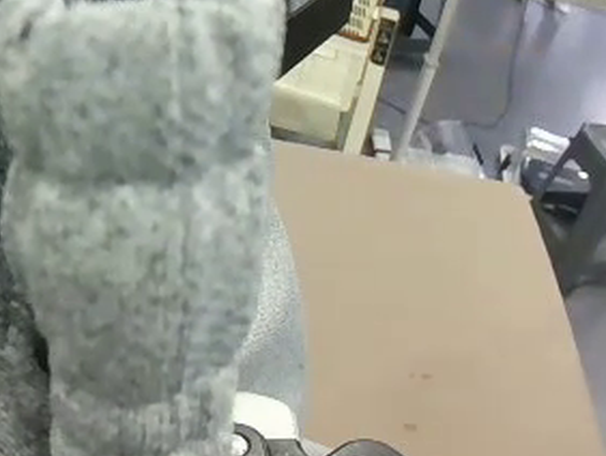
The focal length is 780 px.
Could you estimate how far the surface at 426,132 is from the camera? 2.651 m
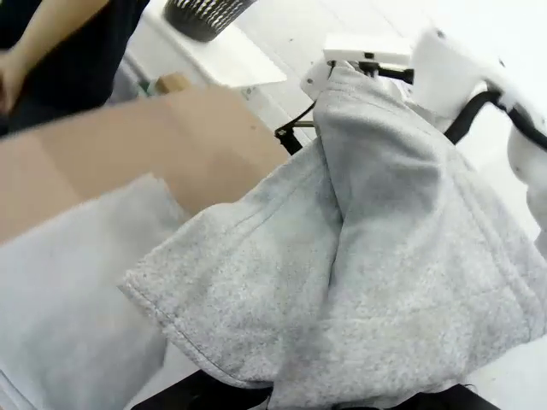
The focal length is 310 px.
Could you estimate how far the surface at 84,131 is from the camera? 0.354 m
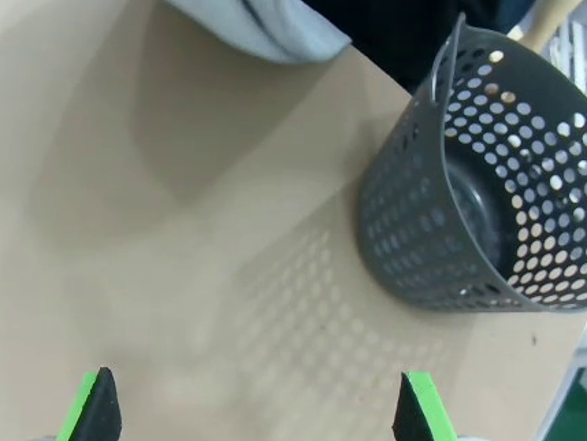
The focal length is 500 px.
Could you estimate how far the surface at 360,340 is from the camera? 0.488 m
